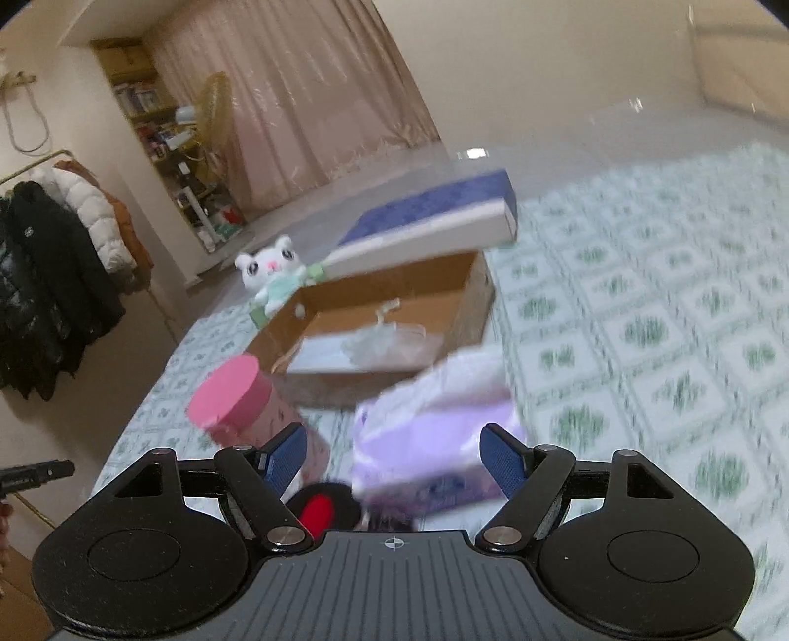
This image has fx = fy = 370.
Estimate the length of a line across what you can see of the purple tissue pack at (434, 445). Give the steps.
Physical span ~ 10.7 cm
Endpoints: (416, 379), (451, 508)
Span in the image = sqrt((451 - 416)**2 + (508 - 379)**2) = 134 px
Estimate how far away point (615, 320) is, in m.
0.34
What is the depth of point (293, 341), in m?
0.61
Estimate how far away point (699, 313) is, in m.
0.29
